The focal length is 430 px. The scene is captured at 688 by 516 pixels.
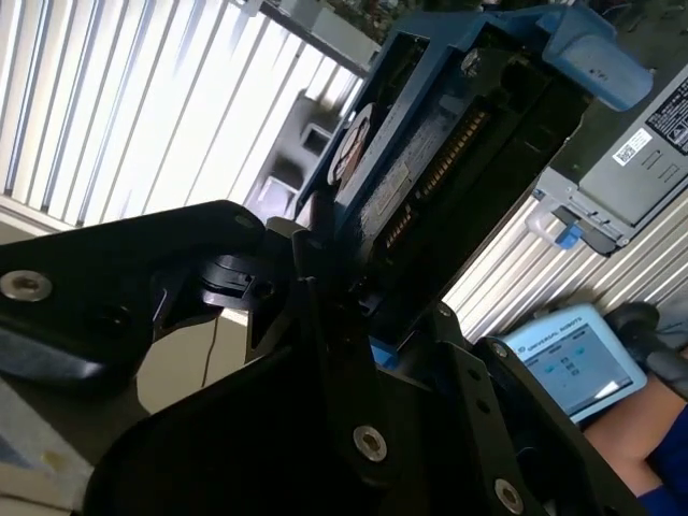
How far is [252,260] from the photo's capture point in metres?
0.11

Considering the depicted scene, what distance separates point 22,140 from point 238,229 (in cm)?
49.7

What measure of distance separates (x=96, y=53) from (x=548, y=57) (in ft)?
1.52

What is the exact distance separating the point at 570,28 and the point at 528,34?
17mm

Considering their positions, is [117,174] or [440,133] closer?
[440,133]

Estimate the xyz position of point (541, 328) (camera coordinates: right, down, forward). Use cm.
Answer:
(26.0, 9.5, 55.3)

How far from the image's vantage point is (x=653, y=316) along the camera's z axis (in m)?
0.59

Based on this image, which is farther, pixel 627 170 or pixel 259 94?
pixel 259 94

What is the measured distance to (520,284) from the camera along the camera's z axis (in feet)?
1.83

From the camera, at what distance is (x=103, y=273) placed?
0.08 m

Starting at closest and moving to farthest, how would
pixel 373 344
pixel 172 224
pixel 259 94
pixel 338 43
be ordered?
pixel 172 224 → pixel 373 344 → pixel 338 43 → pixel 259 94

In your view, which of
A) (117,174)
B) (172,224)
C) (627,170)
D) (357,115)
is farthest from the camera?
(117,174)

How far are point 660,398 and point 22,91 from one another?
3.197 ft

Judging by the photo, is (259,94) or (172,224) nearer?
(172,224)

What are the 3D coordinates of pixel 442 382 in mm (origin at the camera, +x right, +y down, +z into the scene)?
(23, 29, 98)

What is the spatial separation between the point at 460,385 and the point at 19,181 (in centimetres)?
57.2

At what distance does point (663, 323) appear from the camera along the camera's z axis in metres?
0.61

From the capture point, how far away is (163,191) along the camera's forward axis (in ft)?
1.61

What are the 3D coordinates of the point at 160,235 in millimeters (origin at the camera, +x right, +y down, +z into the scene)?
(-39, -4, 91)

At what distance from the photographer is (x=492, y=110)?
0.315ft

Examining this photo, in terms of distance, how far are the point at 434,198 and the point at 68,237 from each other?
7.9 cm

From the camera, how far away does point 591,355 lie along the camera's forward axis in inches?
23.07

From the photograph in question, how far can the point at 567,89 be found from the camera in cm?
9.1
